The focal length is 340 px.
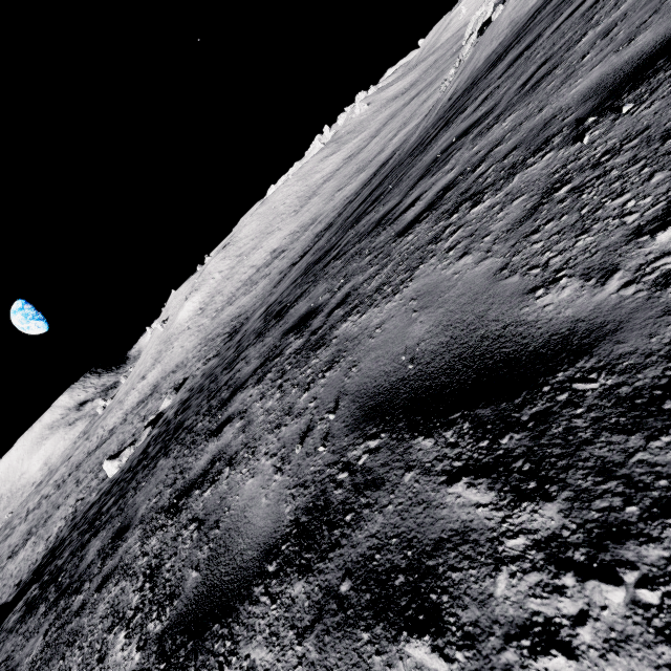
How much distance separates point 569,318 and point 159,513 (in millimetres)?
4554

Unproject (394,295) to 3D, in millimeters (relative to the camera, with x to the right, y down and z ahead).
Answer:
(496, -338, 2807)

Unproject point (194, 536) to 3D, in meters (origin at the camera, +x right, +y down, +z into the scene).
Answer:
(-1.09, 1.55, 2.59)

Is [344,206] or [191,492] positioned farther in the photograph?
[344,206]

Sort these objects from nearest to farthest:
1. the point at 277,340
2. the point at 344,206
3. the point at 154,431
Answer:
1. the point at 277,340
2. the point at 154,431
3. the point at 344,206

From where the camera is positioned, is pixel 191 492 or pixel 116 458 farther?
pixel 116 458

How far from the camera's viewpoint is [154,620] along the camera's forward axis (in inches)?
84.2

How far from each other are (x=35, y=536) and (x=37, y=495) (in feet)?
195

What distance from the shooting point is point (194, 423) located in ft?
23.0

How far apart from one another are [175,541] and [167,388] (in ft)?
135

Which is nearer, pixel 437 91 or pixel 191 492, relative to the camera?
pixel 191 492

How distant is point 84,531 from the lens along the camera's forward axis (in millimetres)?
9766

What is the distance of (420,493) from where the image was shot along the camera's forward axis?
119cm

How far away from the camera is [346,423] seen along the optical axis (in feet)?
6.40

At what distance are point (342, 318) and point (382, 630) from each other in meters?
2.83

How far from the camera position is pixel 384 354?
2.18 meters

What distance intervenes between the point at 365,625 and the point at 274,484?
48.0 inches

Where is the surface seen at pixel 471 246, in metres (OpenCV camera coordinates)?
(0.92, -0.60, 2.28)

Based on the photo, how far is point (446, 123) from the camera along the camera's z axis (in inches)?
323

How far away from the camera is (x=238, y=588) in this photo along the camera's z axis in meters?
1.66

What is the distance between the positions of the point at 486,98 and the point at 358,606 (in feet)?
25.5

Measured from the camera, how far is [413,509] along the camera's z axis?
1164 mm

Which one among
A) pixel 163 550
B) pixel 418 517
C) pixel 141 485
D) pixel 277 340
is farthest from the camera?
pixel 141 485
